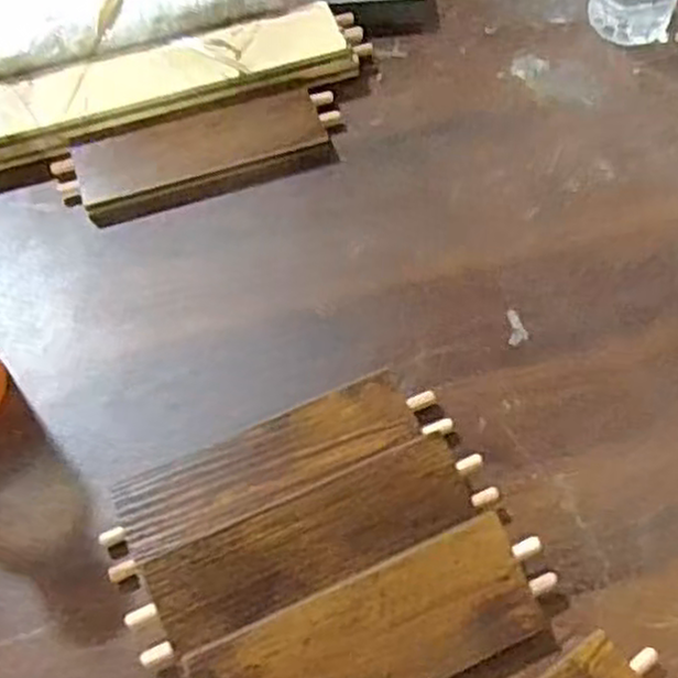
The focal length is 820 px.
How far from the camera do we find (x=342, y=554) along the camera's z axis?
0.43 m

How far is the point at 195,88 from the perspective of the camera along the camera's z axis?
1.920 ft

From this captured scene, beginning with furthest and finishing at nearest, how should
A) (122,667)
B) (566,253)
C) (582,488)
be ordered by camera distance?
(566,253) > (582,488) > (122,667)

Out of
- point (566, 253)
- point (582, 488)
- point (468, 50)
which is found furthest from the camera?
point (468, 50)

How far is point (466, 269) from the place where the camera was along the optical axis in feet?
1.78

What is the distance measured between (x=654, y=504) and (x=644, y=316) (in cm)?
12.2

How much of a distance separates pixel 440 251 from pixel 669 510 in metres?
0.21

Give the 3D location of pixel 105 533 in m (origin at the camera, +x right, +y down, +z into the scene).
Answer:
(-0.128, 0.107, 0.451)

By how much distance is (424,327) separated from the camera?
20.58 inches

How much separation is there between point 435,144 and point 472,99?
55 millimetres

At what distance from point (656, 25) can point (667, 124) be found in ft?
0.31

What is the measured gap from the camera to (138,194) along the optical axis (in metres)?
0.56

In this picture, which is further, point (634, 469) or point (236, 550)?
point (634, 469)

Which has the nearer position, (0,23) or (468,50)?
(0,23)

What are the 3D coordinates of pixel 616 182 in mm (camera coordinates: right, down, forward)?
(196, -110, 576)

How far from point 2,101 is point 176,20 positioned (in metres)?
0.14

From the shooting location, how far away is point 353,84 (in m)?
0.62

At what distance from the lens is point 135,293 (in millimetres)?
530

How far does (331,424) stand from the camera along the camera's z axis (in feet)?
1.57

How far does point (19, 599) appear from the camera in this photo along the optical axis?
1.468 ft

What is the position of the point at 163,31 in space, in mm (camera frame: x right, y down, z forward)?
(-127, -222, 596)

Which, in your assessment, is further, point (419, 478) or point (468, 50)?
point (468, 50)

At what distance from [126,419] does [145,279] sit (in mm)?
97
